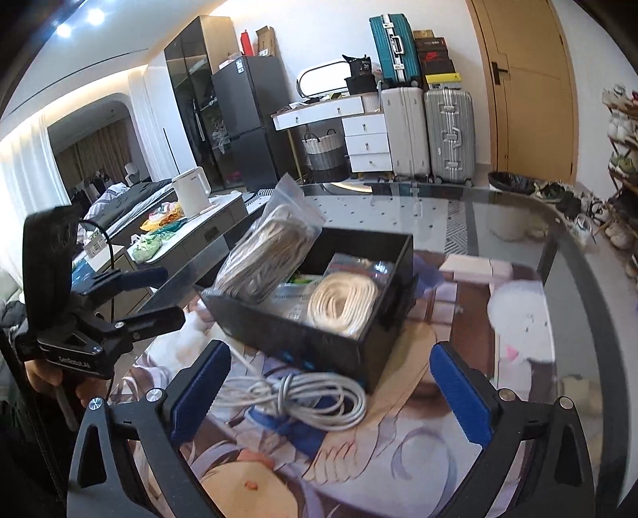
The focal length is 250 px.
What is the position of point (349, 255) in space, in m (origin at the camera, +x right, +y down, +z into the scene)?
(0.019, -0.021, 0.248)

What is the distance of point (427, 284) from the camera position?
256 millimetres

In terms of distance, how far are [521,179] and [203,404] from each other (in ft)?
4.57

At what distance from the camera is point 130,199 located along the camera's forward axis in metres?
1.47

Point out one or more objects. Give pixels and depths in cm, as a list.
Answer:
- kettle (191, 191): 98.2 cm
- black box (319, 339): 14.8 cm
- printed mat (359, 470): 12.7 cm

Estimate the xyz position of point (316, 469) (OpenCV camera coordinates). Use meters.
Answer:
(-0.010, 0.136, 0.132)

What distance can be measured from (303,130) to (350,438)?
2.54 m

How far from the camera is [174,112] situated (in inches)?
82.34

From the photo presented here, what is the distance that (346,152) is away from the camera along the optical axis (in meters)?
1.98

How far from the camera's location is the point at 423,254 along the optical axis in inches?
11.75

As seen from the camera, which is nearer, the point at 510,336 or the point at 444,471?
the point at 444,471

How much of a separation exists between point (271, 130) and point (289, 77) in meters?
0.68

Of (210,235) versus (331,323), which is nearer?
(331,323)

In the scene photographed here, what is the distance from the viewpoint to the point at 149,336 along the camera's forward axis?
0.12 m

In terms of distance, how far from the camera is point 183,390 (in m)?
0.07

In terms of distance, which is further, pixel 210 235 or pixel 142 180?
pixel 142 180

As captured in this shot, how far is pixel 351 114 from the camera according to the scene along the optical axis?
1.57 metres

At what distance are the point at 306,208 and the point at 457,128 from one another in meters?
1.69
